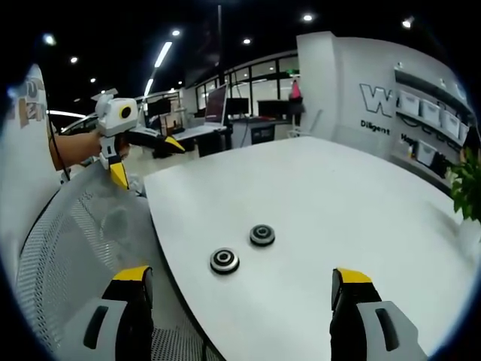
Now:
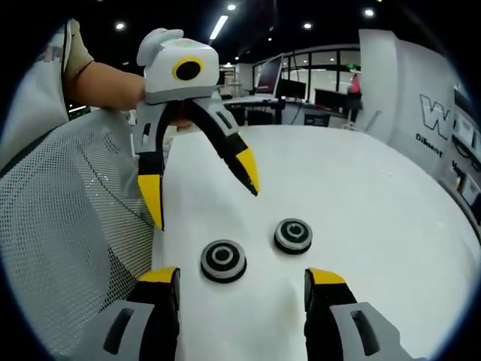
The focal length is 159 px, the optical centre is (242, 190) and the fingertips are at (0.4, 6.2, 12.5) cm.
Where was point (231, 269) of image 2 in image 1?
[231, 264]
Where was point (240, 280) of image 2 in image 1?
[238, 270]
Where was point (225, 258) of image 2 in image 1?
[226, 258]
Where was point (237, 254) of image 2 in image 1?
[232, 254]
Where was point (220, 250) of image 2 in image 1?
[221, 254]
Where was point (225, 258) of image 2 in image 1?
[225, 258]
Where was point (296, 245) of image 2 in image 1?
[265, 240]
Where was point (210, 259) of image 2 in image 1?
[216, 260]
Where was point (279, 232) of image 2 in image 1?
[252, 234]
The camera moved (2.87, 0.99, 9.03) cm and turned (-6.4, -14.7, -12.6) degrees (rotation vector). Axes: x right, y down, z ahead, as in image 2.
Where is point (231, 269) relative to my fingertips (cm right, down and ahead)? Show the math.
In image 1: (231, 264)
Lens distortion: too large to triangulate
Depth by eye ≈ 12.6 cm
Right of the camera ≈ -1.0 cm
Down from the camera ≈ 6.9 cm
Offset = (right, down, depth) - fingertips = (-1.0, 6.9, 12.6) - (0.4, 6.2, 12.5) = (-1.4, 0.7, 0.1) cm
Between the fingers? yes
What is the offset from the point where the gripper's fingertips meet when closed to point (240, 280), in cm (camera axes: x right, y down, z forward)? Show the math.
In image 1: (238, 270)
Lens distortion: large, but it has little effect on this depth
Corrected for the turn = (238, 270) rotated by (6.4, 14.7, 12.6) degrees = (263, 251)
Shift in y = 251 - 280 = -29 px
Pixels from centre = 251 - 190 = 61 px
Depth = (focal length * move down - pixels from centre * move ahead) / shift = (159 * 0.99 - 61 * 9.03) / (-29) = (157.41 - 550.83) / (-29) = -393.42 / (-29) = 13.6 cm
Right of the camera ≈ -0.2 cm
Down from the camera ≈ 8.7 cm
Offset = (right, down, depth) - fingertips = (-0.2, 8.7, 13.6) - (0.4, 6.2, 12.5) = (-0.6, 2.5, 1.1) cm
Between the fingers? no
